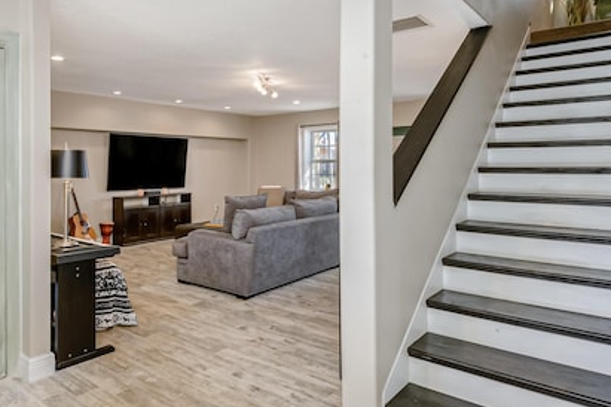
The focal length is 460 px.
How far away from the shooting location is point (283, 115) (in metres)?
9.65

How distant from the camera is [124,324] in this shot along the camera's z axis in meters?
3.69

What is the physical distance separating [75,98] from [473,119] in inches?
229

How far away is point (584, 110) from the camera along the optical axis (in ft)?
11.7

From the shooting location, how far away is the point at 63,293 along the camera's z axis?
9.38 feet

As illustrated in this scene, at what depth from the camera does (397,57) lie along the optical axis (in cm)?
487

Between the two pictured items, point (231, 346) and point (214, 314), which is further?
point (214, 314)

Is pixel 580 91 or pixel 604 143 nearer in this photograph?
pixel 604 143

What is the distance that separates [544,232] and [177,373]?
234 cm

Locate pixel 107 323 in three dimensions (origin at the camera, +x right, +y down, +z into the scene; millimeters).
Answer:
(-1604, 960, 3613)

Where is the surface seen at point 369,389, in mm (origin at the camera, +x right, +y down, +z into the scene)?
(272, 827, 2165)

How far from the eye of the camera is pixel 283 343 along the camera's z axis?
3486mm

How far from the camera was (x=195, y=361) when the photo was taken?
3118 mm

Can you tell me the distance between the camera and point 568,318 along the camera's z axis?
7.69 feet

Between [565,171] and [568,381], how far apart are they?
56.8 inches

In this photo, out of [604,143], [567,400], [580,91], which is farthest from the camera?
[580,91]

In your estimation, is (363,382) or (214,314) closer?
(363,382)

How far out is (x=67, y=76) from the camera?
209 inches

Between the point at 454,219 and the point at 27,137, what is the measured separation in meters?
2.70

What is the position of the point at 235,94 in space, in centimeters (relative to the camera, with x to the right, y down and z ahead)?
(-111, -172, 693)

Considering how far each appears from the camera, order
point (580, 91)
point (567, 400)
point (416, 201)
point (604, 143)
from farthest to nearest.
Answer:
point (580, 91)
point (604, 143)
point (416, 201)
point (567, 400)

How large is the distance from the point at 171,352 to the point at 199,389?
60 cm

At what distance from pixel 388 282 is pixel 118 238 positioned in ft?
20.5
